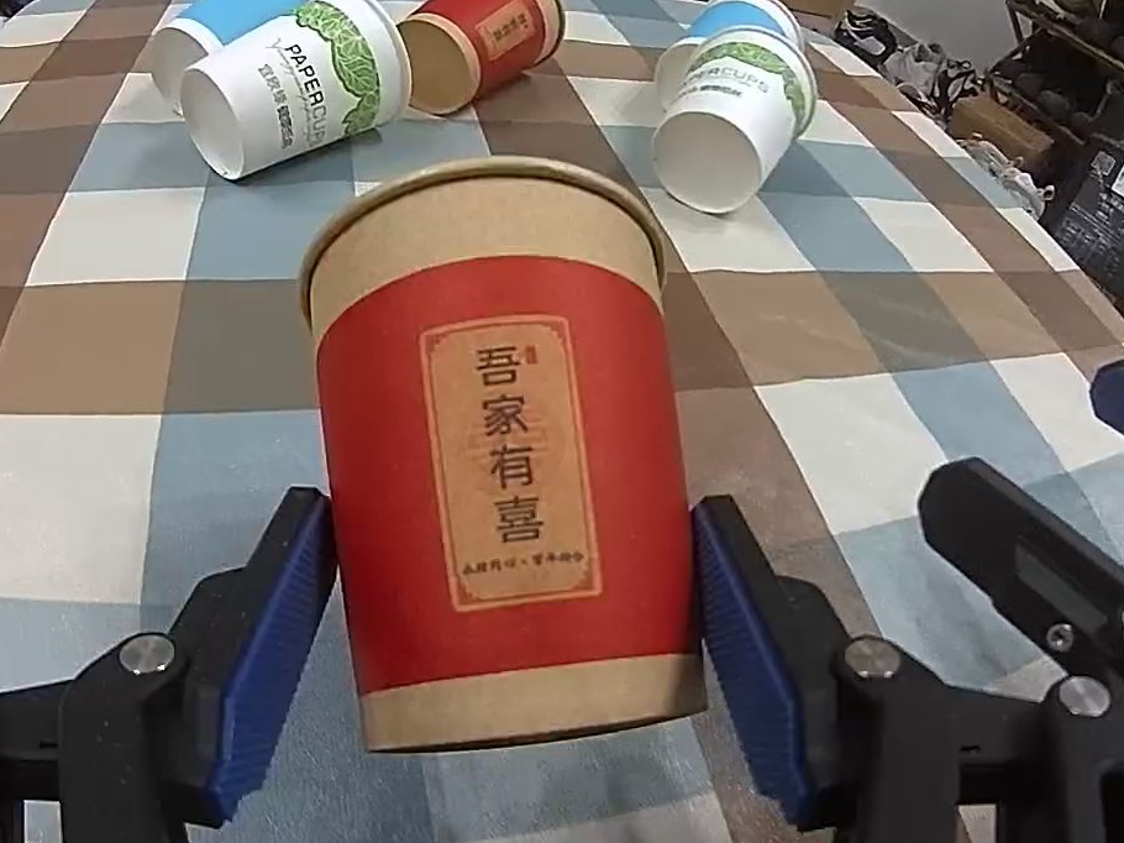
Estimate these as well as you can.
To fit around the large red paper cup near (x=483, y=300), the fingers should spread 0.05 metres.
